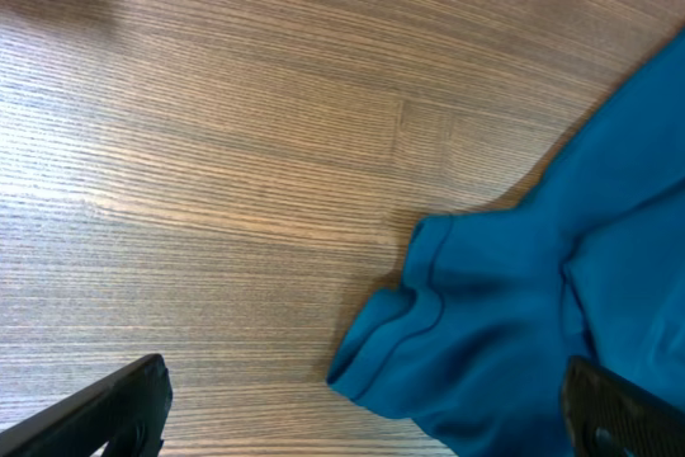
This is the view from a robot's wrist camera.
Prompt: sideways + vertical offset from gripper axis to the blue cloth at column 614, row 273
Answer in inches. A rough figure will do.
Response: right: 7, then down: 4

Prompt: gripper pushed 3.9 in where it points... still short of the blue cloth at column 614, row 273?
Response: Yes

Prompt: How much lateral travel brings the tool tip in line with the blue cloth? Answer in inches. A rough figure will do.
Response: right: 7

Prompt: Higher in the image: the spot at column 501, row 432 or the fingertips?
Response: The fingertips

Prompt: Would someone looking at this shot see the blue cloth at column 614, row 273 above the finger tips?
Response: Yes

